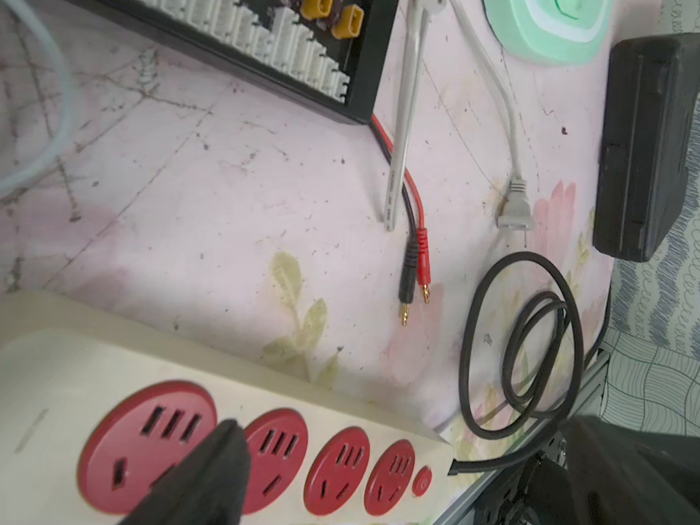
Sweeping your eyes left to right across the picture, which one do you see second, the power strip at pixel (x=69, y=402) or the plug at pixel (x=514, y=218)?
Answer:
the plug
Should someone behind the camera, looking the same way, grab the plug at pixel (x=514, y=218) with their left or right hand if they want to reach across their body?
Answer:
left
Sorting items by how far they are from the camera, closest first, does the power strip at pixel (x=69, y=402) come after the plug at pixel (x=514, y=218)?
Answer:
no
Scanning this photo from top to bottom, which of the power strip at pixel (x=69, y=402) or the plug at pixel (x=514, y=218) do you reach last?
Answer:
the power strip
